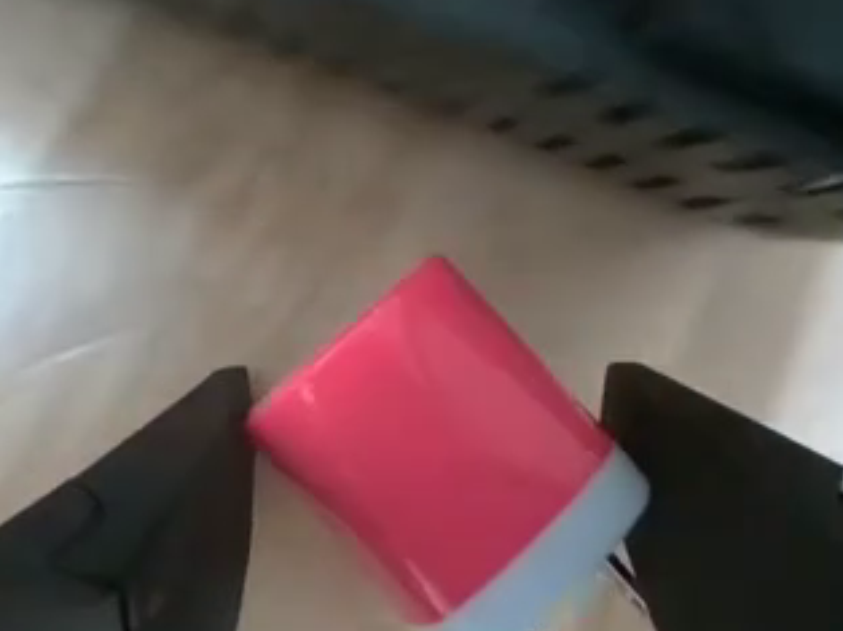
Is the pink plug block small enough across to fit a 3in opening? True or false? True
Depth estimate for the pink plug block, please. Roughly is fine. 3in
